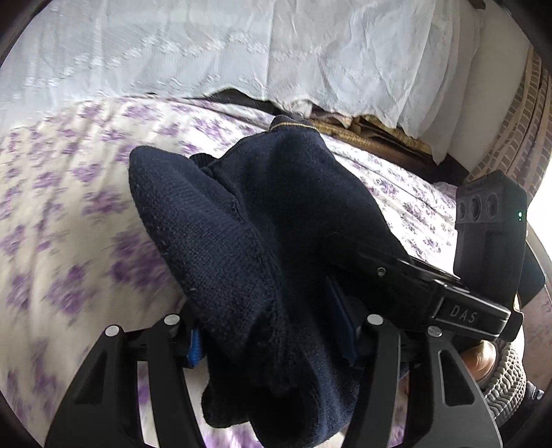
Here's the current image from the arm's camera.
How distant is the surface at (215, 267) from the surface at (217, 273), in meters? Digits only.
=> 0.003
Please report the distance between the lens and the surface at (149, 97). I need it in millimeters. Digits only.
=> 317
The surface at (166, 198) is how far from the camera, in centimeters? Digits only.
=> 10.2
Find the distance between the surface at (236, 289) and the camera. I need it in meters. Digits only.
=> 0.098
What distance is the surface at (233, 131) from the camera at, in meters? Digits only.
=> 0.351
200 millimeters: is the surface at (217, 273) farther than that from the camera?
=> no
